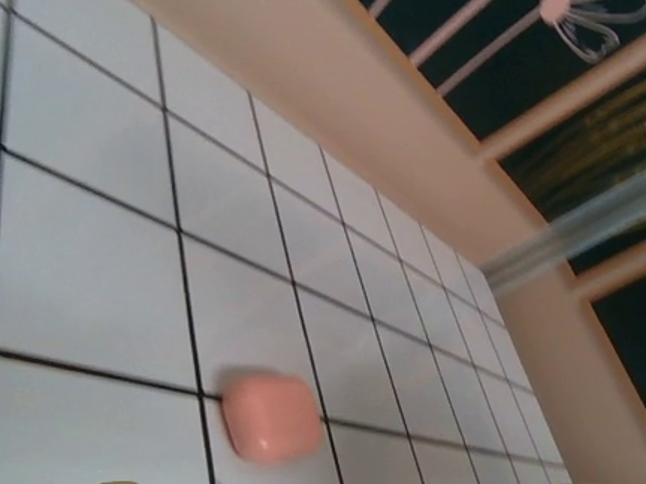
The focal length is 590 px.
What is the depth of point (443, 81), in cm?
59.5
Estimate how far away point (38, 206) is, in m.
0.258
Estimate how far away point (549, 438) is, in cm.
73.5
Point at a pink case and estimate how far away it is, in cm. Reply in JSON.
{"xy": [269, 414], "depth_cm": 28.7}
